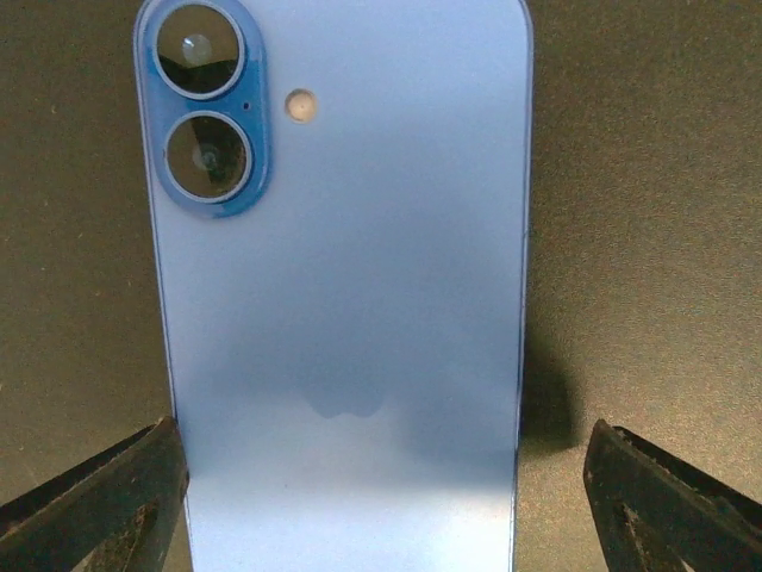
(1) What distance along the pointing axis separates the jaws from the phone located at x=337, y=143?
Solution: That'd be 1.9 cm.
